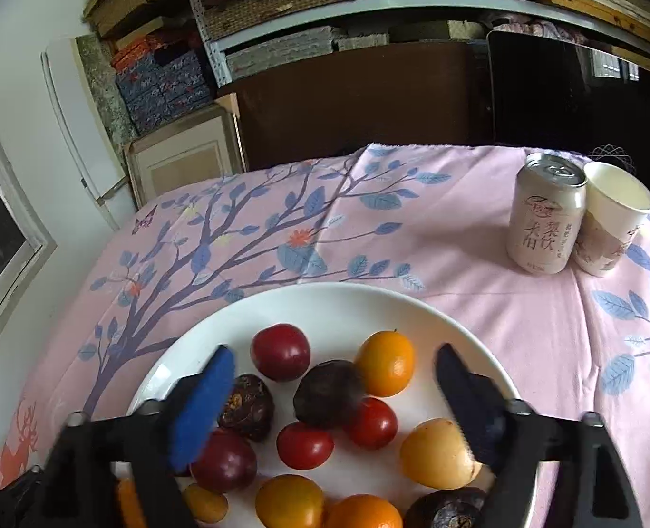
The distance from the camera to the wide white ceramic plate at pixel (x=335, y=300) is 20 centimetres.
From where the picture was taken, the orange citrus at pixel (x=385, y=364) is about 15 centimetres away.
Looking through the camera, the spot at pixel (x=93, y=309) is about 32 centimetres away.
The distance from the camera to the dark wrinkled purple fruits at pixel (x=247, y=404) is 16 centimetres.
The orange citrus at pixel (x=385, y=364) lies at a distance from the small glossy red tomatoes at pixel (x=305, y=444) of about 6 centimetres.
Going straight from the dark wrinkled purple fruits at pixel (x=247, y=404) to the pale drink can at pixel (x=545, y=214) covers 24 centimetres.
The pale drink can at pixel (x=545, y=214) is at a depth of 17 centimetres.
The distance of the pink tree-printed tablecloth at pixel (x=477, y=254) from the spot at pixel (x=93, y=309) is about 48 centimetres.
